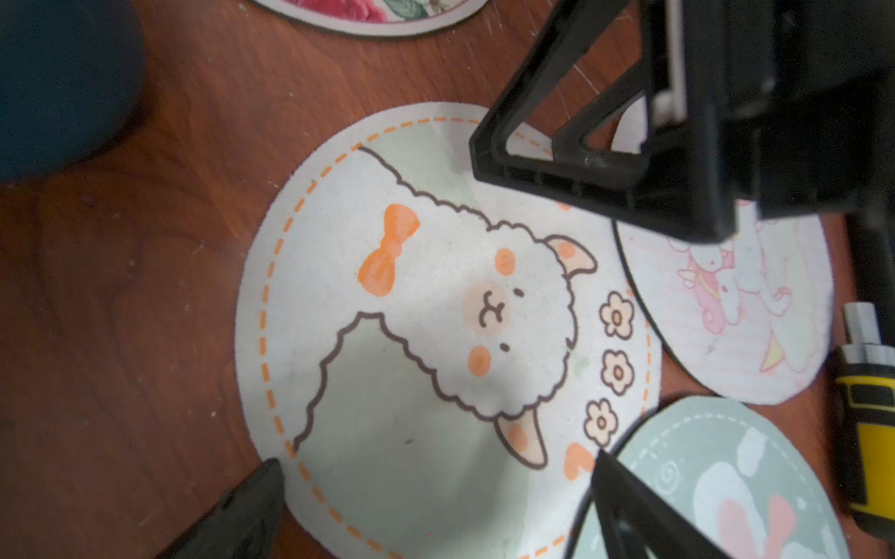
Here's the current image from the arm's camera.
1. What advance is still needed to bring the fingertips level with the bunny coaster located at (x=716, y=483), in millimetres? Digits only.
29
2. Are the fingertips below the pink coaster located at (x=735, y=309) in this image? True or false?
true
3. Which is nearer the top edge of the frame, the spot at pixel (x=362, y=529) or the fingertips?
the fingertips
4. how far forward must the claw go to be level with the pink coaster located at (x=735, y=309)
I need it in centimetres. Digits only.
8.5
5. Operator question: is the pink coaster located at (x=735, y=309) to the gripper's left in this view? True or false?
false
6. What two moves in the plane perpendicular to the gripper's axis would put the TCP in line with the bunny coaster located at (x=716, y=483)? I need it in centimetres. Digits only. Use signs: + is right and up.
[12.8, -5.4]
